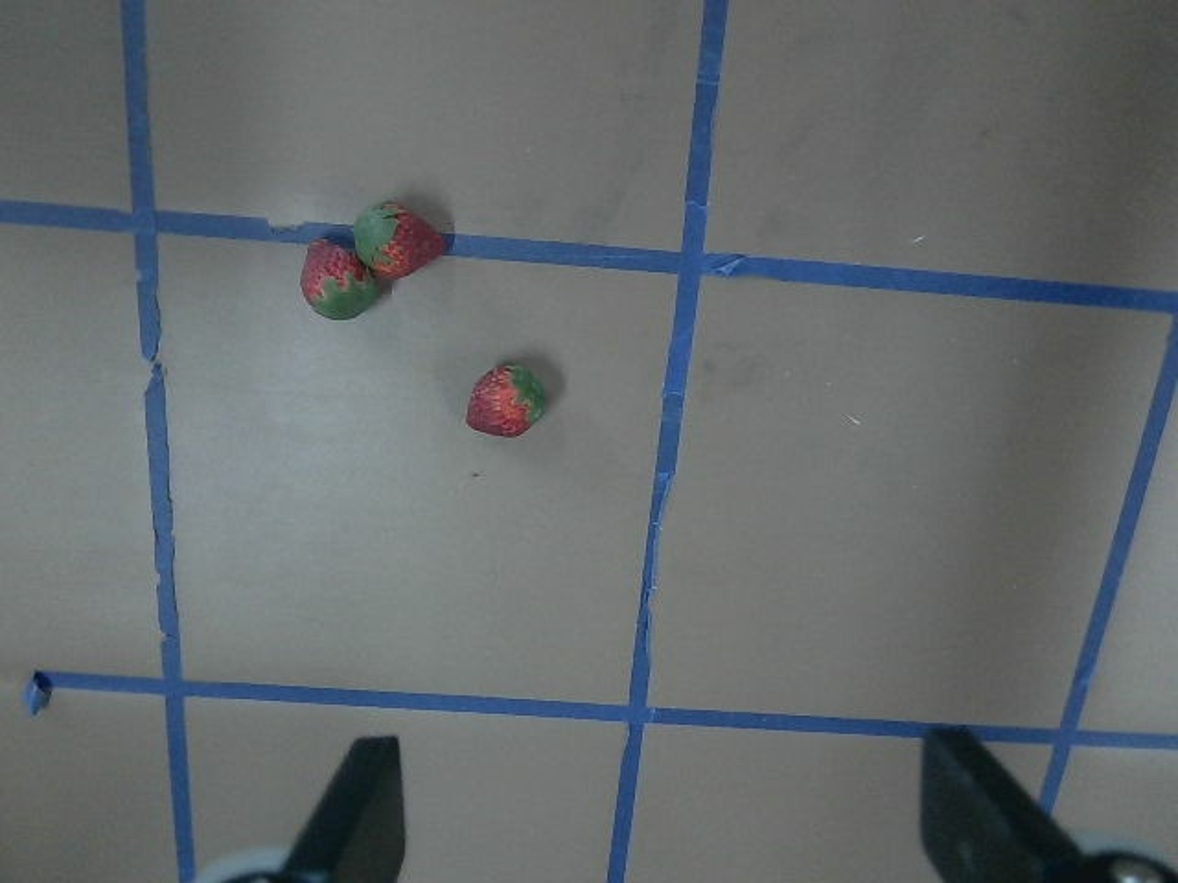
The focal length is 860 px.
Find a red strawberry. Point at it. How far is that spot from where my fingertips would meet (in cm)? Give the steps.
Where the fingertips would meet: at (656, 752), depth: about 16.0 cm
Red strawberry: at (505, 405), depth: about 37.5 cm
Forward = object depth - fingertip depth = 37.5 - 16.0 = 21.5 cm
Right of the fingertips: about -5.0 cm
Down from the fingertips: about -7.5 cm
Total distance = sqrt(forward^2 + right^2 + down^2) = sqrt(21.5^2 + (-5.0)^2 + (-7.5)^2) = 23.3 cm
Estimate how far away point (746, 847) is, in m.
0.483
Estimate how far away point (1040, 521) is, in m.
0.427
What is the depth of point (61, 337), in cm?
38.8
